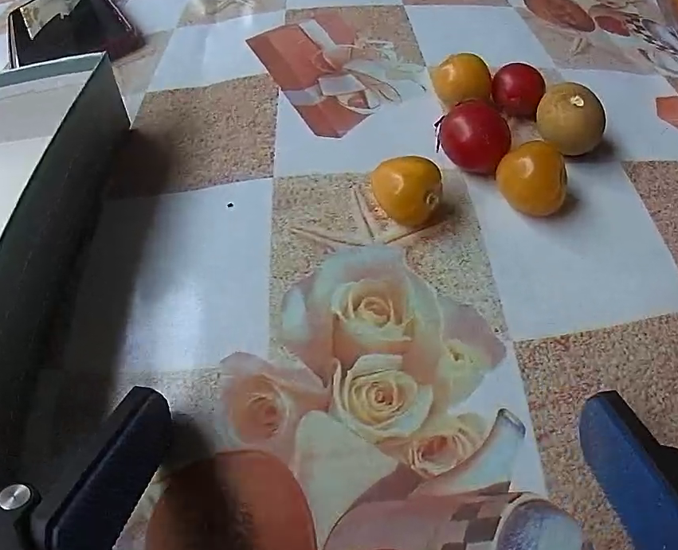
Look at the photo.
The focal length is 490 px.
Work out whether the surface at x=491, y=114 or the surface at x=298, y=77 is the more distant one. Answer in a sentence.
The surface at x=298, y=77 is farther.
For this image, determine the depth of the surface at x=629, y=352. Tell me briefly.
Close to 4.6 in.
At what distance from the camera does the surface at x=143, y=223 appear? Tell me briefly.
Somewhere near 6.0 in.
